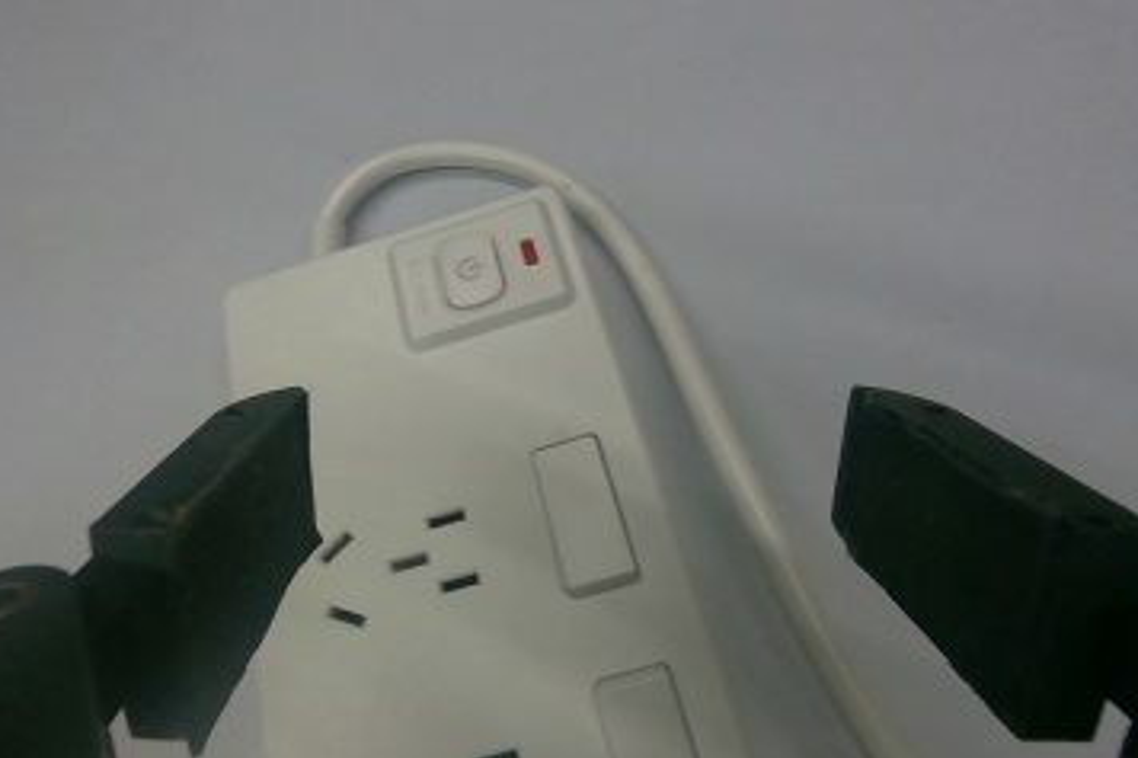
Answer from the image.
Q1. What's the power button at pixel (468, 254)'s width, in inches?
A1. 0.5 inches.

